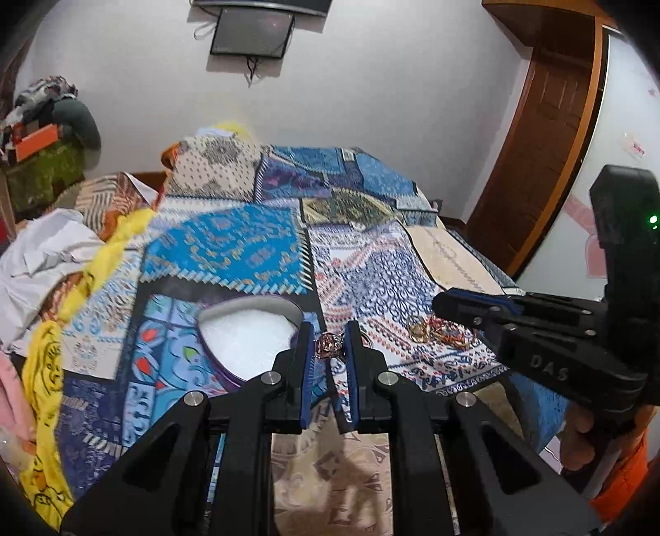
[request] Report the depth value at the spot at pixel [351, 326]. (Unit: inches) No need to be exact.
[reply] 5 inches
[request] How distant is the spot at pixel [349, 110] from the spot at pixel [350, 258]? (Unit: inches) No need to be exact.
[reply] 53 inches
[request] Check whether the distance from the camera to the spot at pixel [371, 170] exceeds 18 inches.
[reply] yes
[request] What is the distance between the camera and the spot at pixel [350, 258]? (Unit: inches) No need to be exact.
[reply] 14 inches
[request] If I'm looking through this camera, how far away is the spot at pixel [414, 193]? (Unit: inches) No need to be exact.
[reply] 32 inches
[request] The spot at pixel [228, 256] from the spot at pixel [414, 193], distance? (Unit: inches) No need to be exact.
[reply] 27 inches
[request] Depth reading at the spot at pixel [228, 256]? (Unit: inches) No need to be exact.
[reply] 12 inches
